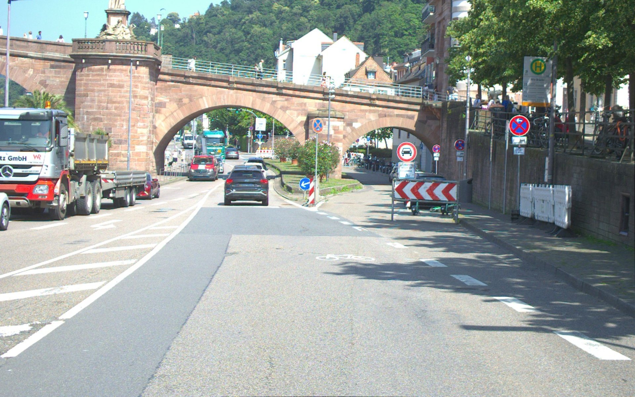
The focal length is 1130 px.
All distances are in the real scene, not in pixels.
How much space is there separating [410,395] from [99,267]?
950 centimetres

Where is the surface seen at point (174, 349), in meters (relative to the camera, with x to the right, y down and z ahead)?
(-1.16, 1.26, 9.26)

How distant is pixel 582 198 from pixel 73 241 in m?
10.9

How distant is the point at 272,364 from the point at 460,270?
818 cm

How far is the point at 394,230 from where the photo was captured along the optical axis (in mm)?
26595

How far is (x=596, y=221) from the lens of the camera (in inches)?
962

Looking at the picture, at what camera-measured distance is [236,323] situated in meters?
10.7

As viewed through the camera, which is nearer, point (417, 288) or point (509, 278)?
point (417, 288)

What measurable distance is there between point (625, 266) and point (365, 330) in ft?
22.2

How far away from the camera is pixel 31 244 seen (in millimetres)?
20297

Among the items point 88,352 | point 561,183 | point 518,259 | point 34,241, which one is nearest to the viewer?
point 88,352

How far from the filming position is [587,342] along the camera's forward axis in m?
9.69

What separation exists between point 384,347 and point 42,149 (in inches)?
904

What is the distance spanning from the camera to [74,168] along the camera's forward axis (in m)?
32.2

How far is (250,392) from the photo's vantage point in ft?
24.8

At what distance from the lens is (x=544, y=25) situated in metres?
26.5

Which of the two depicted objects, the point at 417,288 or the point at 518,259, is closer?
the point at 417,288

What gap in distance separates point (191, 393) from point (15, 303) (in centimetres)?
499

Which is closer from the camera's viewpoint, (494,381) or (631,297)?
(494,381)

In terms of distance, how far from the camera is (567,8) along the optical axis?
80.7ft

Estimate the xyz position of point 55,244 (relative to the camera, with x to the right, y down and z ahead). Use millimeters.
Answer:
(-4665, 898, 20332)

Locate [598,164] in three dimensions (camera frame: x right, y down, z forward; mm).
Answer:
(6154, -653, 24645)

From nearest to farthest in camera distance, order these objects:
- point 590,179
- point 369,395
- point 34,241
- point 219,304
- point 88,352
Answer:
point 369,395 → point 88,352 → point 219,304 → point 34,241 → point 590,179
